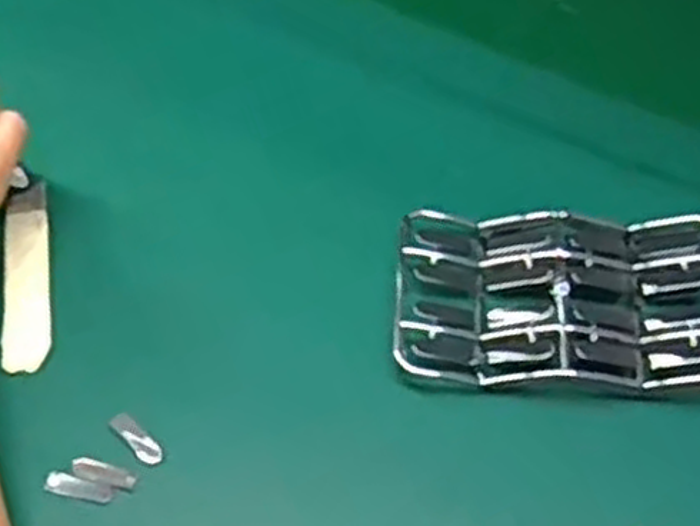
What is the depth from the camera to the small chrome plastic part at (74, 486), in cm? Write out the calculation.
Opposite edges: (45, 478), (111, 500)
Actual size parallel to the image plane ≈ 2.9 cm
Size in the image = √((111 − 45)² + (500 − 478)²) = 70 px
Focal length ≈ 1050 px
Depth = focal length × actual size ÷ size in the image = 1050 × 2.9 ÷ 70 = 43.5 cm
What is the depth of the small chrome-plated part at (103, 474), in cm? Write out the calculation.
Opposite edges: (71, 463), (136, 482)
Actual size parallel to the image plane ≈ 2.8 cm
Size in the image = √((136 − 71)² + (482 − 463)²) = 68 px
Depth = focal length × actual size ÷ size in the image = 1050 × 2.8 ÷ 68 = 43.2 cm
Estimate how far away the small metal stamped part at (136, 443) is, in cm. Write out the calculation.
Opposite edges: (116, 415), (159, 465)
Actual size parallel to the image plane ≈ 2.8 cm
Size in the image = √((159 − 116)² + (465 − 415)²) = 66 px
Depth = focal length × actual size ÷ size in the image = 1050 × 2.8 ÷ 66 = 44.5 cm
